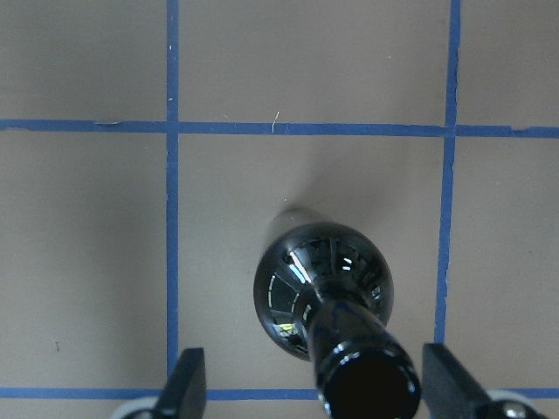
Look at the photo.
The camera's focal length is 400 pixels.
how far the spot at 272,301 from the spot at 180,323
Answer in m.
0.189 metres
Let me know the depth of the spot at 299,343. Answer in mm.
200 millimetres
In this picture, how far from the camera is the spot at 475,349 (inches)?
14.5 inches
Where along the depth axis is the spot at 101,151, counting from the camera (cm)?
34.8 centimetres
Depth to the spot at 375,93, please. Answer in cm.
34.9 centimetres
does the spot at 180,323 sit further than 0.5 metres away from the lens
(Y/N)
N
